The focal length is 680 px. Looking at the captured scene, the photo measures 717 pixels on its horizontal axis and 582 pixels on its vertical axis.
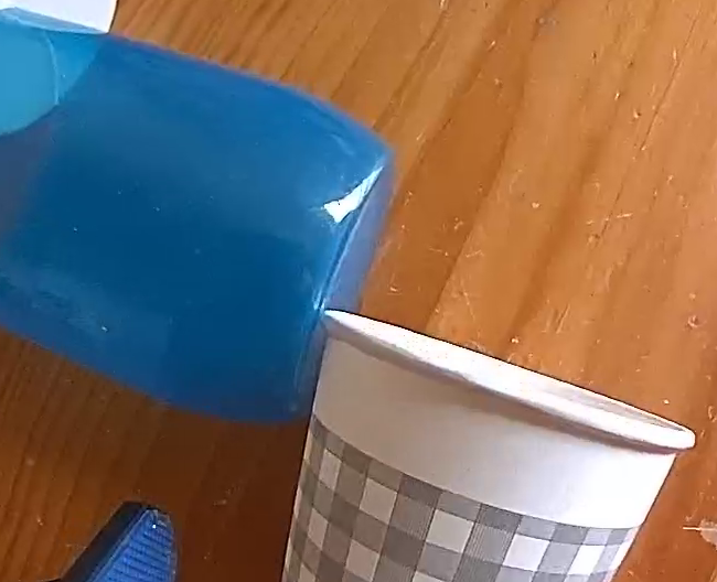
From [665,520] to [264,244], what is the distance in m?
0.117

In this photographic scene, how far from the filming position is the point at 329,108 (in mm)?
132

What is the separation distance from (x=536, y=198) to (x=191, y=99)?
8.8 cm

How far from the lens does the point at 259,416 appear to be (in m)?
0.130

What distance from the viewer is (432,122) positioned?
170 millimetres

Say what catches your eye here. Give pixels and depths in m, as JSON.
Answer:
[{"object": "wooden table", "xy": [671, 73], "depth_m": 0.167}, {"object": "grey-checked paper cup", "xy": [449, 569], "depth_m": 0.093}, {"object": "blue cup", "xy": [140, 228], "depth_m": 0.120}]

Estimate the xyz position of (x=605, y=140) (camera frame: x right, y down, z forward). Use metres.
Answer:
(0.063, -0.040, 0.166)

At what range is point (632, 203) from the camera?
162mm

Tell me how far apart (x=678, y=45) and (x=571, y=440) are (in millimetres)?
136

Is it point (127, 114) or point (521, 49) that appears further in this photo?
point (521, 49)

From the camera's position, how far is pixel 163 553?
107 millimetres

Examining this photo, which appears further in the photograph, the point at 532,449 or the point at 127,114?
the point at 127,114

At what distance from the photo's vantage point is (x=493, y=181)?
16.6 centimetres

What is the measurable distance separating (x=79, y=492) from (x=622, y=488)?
13.6 centimetres

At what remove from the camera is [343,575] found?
101 mm

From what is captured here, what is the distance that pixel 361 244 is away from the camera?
13.6 centimetres

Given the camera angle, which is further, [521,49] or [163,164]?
[521,49]

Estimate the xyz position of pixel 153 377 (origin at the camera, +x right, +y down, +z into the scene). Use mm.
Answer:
(-41, 17, 129)
